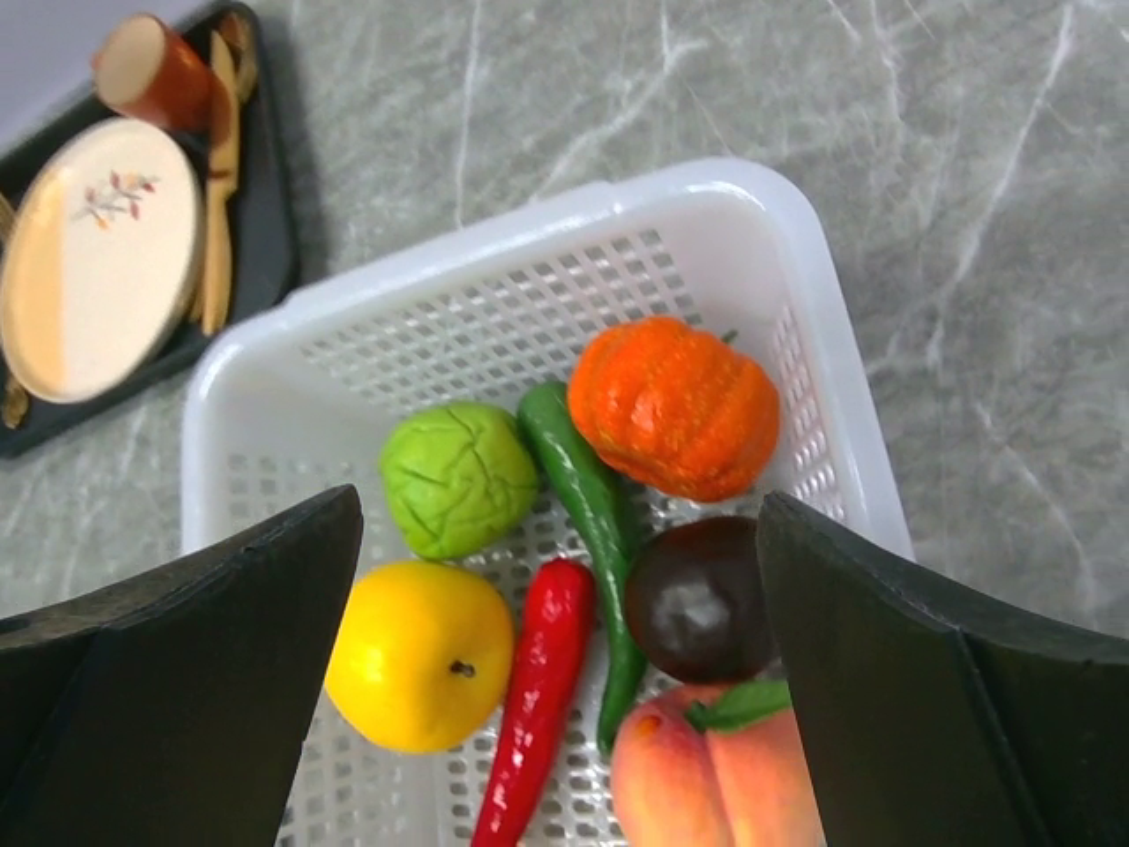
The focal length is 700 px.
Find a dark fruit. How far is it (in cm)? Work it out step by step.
Position in the image: (695, 599)
Edge pixels: (684, 526), (708, 683)
Span in pixels = sqrt((708 - 684)^2 + (683 - 526)^2) = 159 px
Real span ≈ 5.5 cm
Depth = focal length * real span / span in pixels = 700 * 5.5 / 159 = 24.2 cm
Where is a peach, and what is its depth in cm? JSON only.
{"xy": [688, 786], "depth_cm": 22.0}
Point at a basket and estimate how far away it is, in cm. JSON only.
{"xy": [480, 313], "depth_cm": 27.9}
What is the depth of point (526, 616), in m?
0.295
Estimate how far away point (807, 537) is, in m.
0.117
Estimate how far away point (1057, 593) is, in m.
0.253
